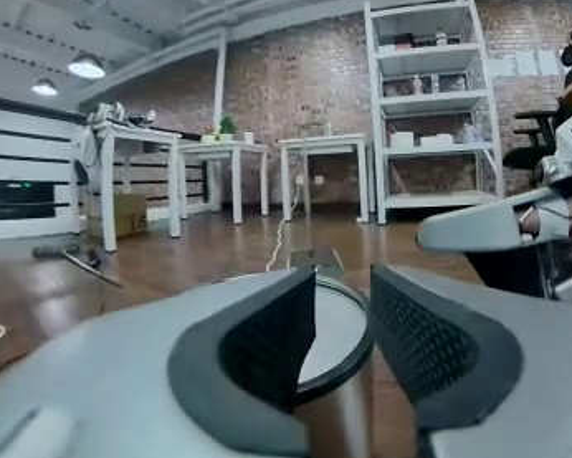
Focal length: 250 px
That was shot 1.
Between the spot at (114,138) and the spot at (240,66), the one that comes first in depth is the spot at (114,138).
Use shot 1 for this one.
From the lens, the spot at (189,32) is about 2.93 metres away.
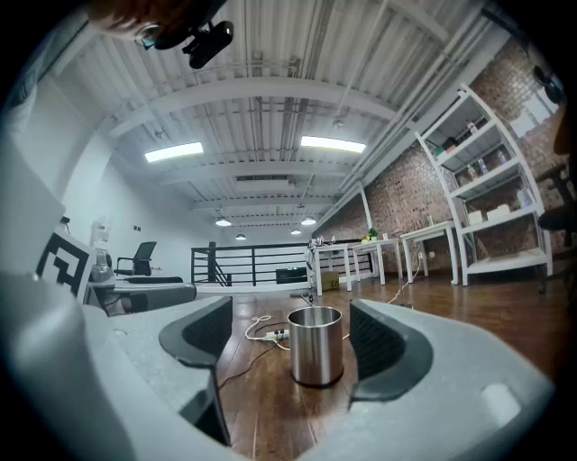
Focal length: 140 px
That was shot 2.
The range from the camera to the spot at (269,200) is 4.68 metres.
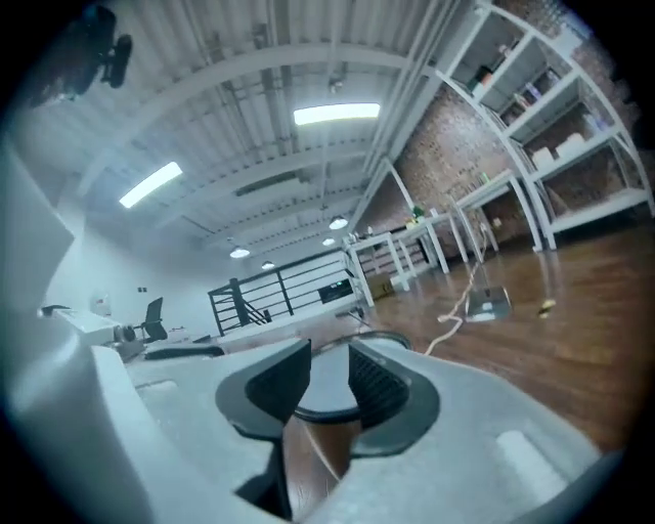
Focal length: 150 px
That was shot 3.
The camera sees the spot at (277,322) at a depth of 2.36 metres.
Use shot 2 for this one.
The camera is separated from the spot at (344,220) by 4.59 metres.
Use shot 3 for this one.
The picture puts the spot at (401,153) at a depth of 2.57 metres.
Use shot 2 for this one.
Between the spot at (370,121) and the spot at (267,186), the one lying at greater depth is the spot at (267,186).
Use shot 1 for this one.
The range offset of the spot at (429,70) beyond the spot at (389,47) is 0.26 metres.
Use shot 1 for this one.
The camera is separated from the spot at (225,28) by 2.79 metres.
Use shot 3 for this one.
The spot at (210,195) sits 2.30 metres from the camera.
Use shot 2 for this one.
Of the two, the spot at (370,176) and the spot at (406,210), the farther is the spot at (370,176).
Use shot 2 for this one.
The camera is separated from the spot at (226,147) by 2.45 metres.
